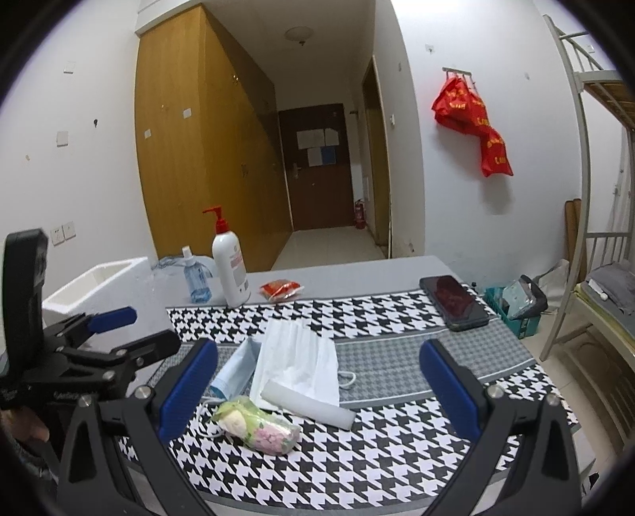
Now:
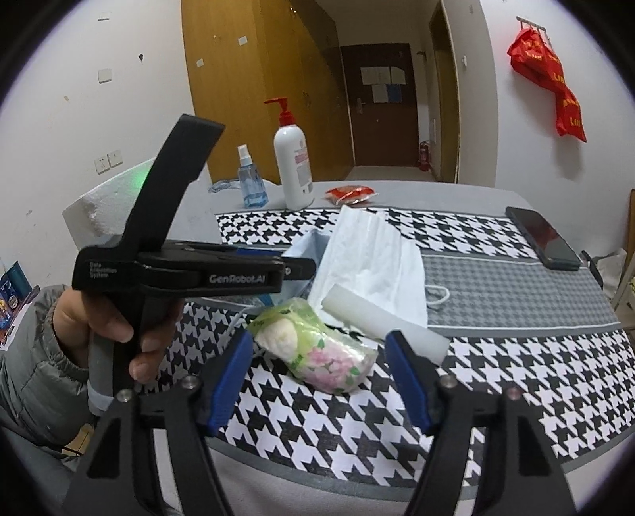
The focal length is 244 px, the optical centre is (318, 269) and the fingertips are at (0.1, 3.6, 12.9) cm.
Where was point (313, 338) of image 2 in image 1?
[256, 422]
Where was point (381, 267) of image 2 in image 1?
[302, 363]
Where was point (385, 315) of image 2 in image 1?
[306, 399]
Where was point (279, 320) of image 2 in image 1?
[232, 412]
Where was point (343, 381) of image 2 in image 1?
[279, 447]
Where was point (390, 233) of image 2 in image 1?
[307, 336]
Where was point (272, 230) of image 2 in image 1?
[217, 328]
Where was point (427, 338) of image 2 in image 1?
[337, 413]
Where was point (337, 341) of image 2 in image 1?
[272, 423]
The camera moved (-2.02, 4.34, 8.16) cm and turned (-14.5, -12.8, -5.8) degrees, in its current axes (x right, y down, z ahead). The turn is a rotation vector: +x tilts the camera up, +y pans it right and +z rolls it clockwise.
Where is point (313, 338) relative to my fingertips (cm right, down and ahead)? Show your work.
In image 1: (256, 422)
Lens distortion: too large to triangulate
Depth by eye ≈ 15.1 cm
Right of the camera = (x - centre x) × depth / focal length = (313 - 318) × 15.1 / 244 = -0.3 cm
Down from the camera = (y - centre y) × depth / focal length = (338 - 269) × 15.1 / 244 = 4.3 cm
From the fingertips = (right, down, depth) - fingertips = (-0.3, 4.3, 15.1) - (0.1, 3.6, 12.9) = (-0.4, 0.7, 2.2) cm
Between the fingers? no
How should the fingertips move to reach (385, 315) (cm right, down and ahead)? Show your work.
In image 1: (306, 399)
Lens distortion: too large to triangulate
Depth by eye ≈ 18.4 cm
Right of the camera ≈ 5.3 cm
Down from the camera ≈ 3.6 cm
From the fingertips = (right, down, depth) - fingertips = (5.3, 3.6, 18.4) - (0.1, 3.6, 12.9) = (5.2, 0.0, 5.5) cm
Between the fingers? no
